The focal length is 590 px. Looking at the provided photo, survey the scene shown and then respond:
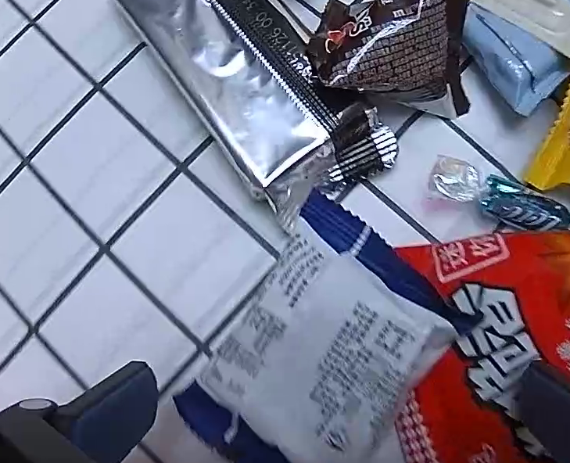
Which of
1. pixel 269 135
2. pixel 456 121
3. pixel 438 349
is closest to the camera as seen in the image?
pixel 438 349

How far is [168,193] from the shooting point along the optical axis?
0.20 m

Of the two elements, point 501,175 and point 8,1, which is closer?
point 501,175

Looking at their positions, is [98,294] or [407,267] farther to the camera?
[98,294]

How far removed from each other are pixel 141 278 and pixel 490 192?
119 mm

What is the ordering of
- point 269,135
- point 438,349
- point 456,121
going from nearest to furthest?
1. point 438,349
2. point 269,135
3. point 456,121

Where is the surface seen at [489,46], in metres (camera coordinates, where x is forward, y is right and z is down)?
(0.186, 0.069, -0.064)

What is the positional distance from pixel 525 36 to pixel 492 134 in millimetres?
37

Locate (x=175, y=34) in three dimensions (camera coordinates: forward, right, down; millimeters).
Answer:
(188, -38, -66)

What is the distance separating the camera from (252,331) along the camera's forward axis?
0.17 meters

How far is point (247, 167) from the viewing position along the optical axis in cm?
17.8

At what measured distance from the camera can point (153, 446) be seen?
0.18 meters

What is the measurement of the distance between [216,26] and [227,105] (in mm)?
30

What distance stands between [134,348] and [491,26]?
6.40 inches

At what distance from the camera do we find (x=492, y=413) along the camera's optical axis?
0.16m

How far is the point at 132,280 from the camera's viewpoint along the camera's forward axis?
18.9 centimetres

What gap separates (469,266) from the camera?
168mm

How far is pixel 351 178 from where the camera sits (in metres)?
0.19

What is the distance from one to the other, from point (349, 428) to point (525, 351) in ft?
0.18

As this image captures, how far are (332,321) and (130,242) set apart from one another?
0.07 metres

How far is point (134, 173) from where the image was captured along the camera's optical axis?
19.7 cm

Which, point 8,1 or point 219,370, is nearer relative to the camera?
point 219,370

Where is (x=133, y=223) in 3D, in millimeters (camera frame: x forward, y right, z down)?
(194, -51, -3)
